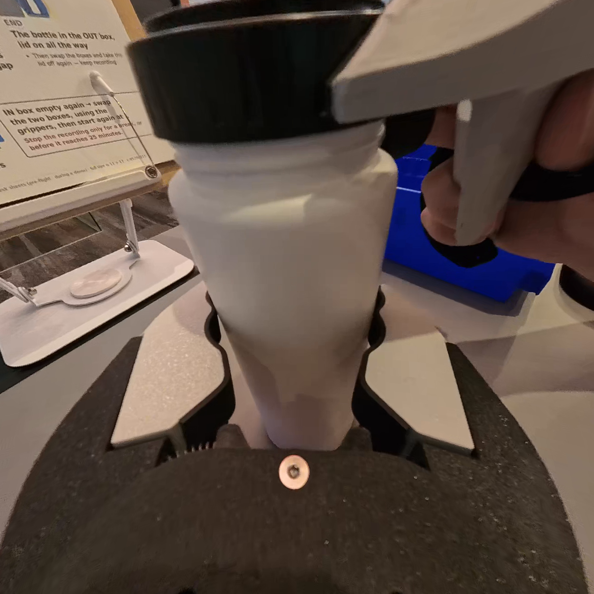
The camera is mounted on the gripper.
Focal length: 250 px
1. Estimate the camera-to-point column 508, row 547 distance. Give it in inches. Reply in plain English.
Point column 508, row 547 sits about 1.7 inches away.
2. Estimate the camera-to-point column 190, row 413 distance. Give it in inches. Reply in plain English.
Point column 190, row 413 sits about 2.5 inches away.
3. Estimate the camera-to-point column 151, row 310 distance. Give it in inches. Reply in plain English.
Point column 151, row 310 sits about 12.2 inches away.
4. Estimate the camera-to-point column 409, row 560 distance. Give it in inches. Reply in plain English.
Point column 409, row 560 sits about 1.5 inches away.
